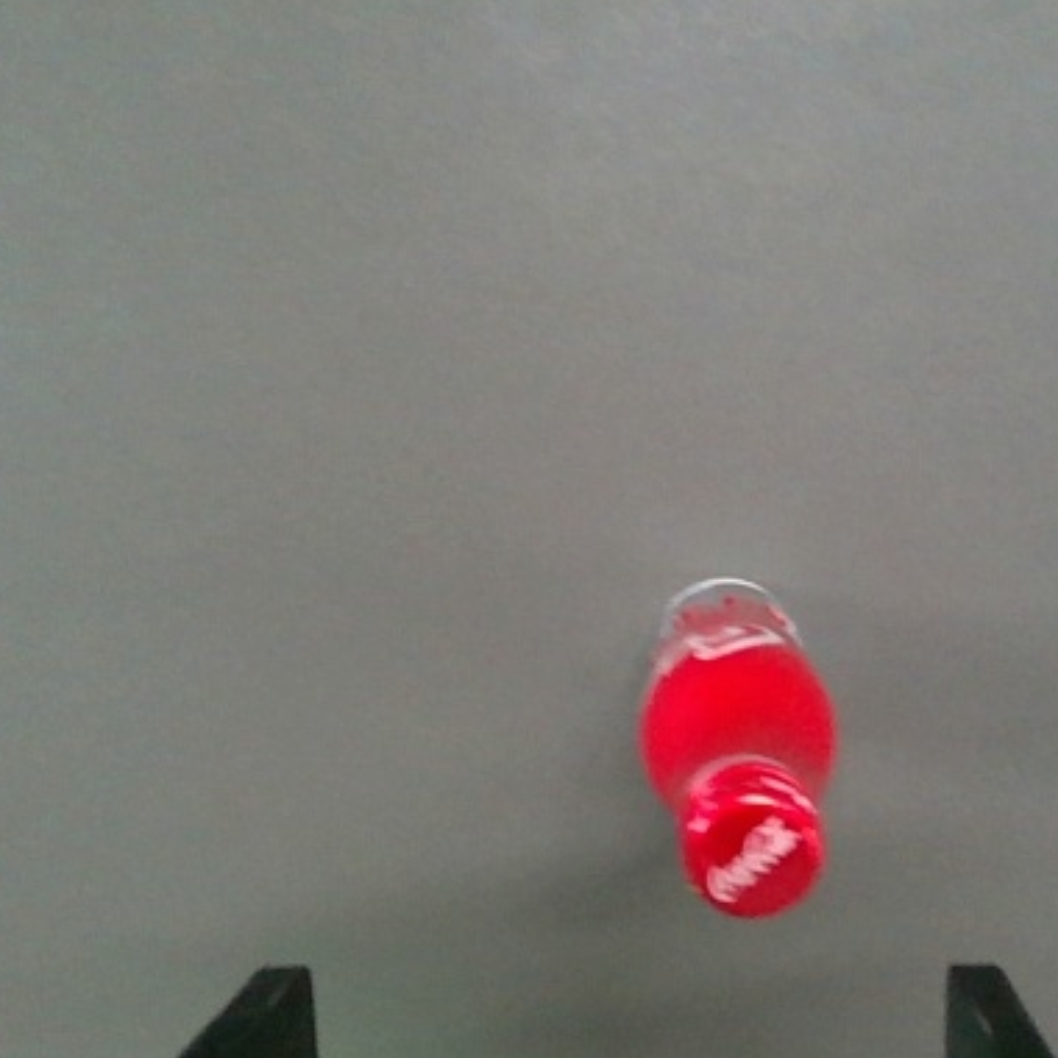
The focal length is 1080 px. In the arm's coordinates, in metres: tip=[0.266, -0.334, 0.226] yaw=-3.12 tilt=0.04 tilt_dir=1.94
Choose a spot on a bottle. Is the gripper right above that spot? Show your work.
Bottle: at (739, 719)
Spot straight below the gripper: (642, 767)
Error right in the image ~ 0.022 m
Error up in the image ~ 0.015 m
Image right, in the arm's axes = (cos(yaw), sin(yaw)) = (cos(-3.12), sin(-3.12)) = (-1.000, -0.022)
Image up, in the arm's axes = (-sin(yaw), cos(yaw)) = (0.022, -1.000)
Move = error right * image right + error up * image up = 0.022 * (-1.000, -0.022) + 0.015 * (0.022, -1.000) = (-0.022, -0.015) m
New position = tip + move = (0.266, -0.334) + (-0.022, -0.015) = (0.244, -0.349) m
Distance to move = sqrt((-0.022)**2 + (-0.015)**2) = 0.027 m
Lined up (within 0.02 m)? 0.027 >= 0.02, so no
